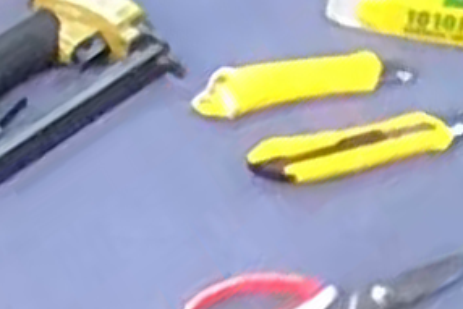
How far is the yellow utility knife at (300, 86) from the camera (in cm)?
86.7
